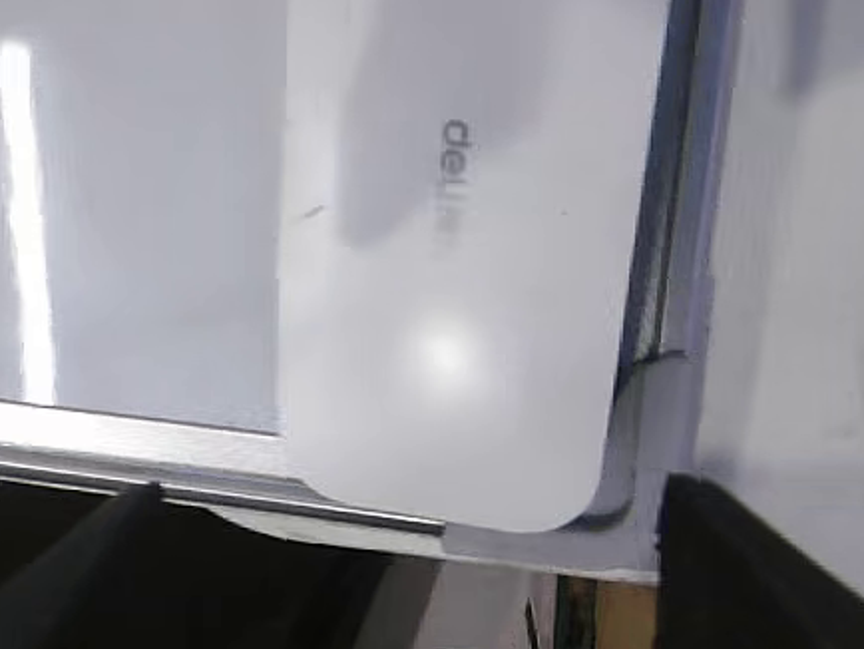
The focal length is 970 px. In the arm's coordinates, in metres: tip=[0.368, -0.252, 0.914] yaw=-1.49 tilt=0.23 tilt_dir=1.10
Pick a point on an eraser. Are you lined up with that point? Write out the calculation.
Eraser: pixel (462, 235)
Spot straight below the gripper: (464, 386)
Error right in the image ≈ -0.001 m
Error up in the image ≈ 0.027 m
Image right, in the arm's axes = (cos(yaw), sin(yaw)) = (cos(-1.49), sin(-1.49)) = (0.081, -0.997)
Image up, in the arm's axes = (-sin(yaw), cos(yaw)) = (0.997, 0.081)
Move = error right · image right + error up · image up = -0.001 · (0.081, -0.997) + 0.027 · (0.997, 0.081) = (0.027, 0.003) m
New position = tip + move = (0.368, -0.252) + (0.027, 0.003) = (0.395, -0.249) m
Distance to move = √(0.027² + 0.003²) = 0.027 m
Lined up (within 0.02 m)? 0.027 ≥ 0.02, so no
